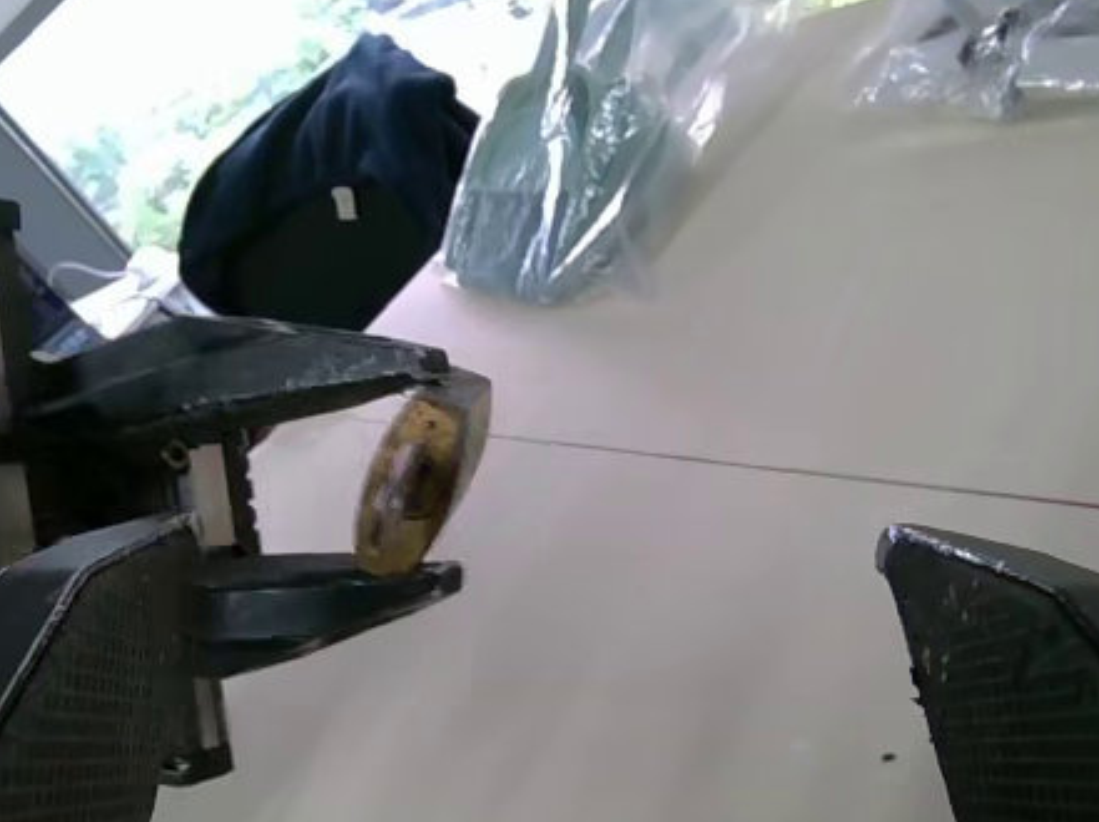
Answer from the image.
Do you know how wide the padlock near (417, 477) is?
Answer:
1.3 cm.
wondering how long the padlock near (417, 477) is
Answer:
3.0 cm.
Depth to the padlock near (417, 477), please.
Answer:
12.7 cm.
